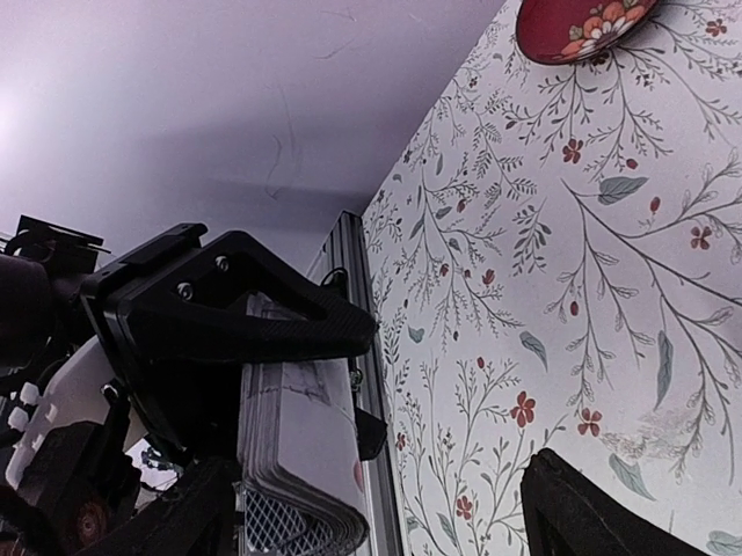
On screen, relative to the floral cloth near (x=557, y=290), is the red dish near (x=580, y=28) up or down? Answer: Up.
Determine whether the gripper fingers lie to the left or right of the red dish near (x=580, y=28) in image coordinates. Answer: Left.
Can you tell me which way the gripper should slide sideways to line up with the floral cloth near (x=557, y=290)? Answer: Right.
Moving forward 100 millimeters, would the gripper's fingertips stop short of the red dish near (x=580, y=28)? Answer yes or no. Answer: Yes.
